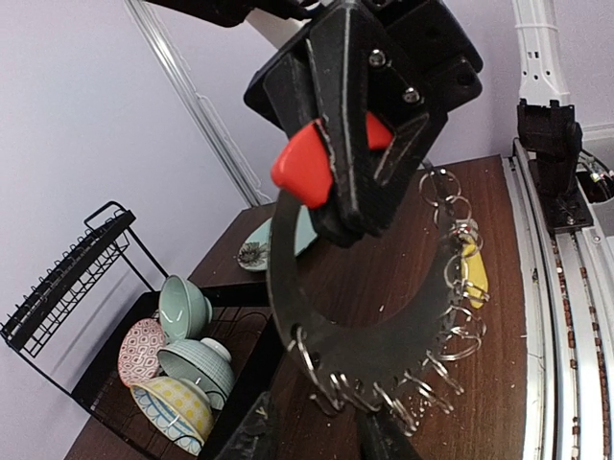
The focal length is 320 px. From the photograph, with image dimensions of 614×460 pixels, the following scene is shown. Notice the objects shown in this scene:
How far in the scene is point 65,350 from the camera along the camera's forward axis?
18.64 inches

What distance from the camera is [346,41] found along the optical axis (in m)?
0.090

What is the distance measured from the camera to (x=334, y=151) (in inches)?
3.50

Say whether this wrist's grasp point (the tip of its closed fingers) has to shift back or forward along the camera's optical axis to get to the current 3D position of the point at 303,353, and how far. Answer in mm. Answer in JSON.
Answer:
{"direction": "back", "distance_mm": 24}

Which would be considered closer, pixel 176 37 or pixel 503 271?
pixel 503 271

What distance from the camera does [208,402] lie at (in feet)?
1.083

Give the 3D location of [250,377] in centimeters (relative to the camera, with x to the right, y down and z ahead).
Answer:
(-7.3, 15.4, 33.5)

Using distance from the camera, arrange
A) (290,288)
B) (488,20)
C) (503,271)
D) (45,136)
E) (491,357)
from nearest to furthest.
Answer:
(290,288), (491,357), (503,271), (488,20), (45,136)

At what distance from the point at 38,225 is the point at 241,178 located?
1.892 ft

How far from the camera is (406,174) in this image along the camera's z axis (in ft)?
0.340

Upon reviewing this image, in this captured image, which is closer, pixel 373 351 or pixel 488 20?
pixel 373 351

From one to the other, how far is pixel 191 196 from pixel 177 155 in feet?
0.378

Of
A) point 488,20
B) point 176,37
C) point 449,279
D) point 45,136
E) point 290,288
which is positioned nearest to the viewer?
point 290,288

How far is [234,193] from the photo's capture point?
0.919m

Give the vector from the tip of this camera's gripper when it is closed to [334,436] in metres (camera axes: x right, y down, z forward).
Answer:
(0.018, 0.152, 0.199)

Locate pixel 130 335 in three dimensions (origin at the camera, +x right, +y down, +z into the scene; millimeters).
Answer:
(-309, 161, 462)

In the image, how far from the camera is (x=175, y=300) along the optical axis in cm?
50.1

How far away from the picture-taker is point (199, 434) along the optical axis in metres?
0.279

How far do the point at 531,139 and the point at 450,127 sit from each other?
10.10 inches

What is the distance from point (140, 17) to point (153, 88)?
0.735 ft

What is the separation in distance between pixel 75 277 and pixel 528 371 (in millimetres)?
532

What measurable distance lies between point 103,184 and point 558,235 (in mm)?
828

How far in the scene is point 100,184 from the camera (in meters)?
0.582

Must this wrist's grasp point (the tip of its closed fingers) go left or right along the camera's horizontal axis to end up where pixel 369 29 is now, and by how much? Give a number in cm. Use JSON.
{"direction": "right", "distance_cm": 1.8}

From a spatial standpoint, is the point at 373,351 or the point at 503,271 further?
the point at 503,271

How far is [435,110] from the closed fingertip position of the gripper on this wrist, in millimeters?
117

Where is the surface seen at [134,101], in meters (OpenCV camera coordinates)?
(-0.446, -0.341, 0.658)
